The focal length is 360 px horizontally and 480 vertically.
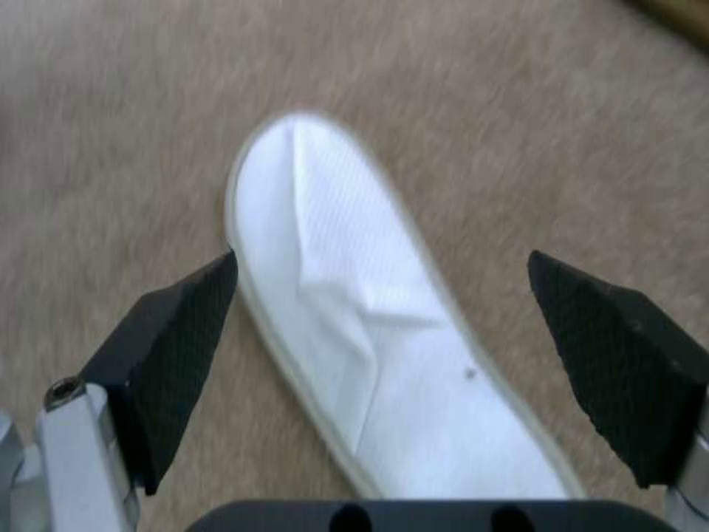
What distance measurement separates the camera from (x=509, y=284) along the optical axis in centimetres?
20.2

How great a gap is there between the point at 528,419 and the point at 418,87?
7.24 inches

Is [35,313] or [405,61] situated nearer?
[35,313]

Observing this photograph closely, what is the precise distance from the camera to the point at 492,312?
0.645 ft

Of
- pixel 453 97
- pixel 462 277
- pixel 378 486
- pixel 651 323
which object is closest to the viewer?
pixel 651 323

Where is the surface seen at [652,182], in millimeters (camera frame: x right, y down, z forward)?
(188, -39, 222)

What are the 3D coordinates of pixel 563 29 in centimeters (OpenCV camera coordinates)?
(16.6, -14.0, 27.8)

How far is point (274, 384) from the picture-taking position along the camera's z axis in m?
0.188

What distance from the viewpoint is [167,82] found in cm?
28.1

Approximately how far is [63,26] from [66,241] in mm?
182

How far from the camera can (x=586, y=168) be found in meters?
0.228

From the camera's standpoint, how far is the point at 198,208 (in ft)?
0.767

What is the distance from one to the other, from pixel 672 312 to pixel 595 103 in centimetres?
12.0

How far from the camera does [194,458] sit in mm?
177

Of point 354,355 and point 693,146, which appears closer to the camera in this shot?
point 354,355

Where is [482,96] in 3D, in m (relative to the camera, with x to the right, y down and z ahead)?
(0.093, -0.092, 0.257)

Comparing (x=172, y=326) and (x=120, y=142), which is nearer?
(x=172, y=326)

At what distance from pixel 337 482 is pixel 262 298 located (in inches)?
3.16

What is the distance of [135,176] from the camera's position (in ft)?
0.810

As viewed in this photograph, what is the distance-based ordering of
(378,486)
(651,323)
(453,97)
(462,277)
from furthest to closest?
1. (453,97)
2. (462,277)
3. (378,486)
4. (651,323)

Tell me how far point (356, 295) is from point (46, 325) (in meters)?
0.186

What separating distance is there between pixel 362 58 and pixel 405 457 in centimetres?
22.2

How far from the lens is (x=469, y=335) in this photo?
18.6 cm
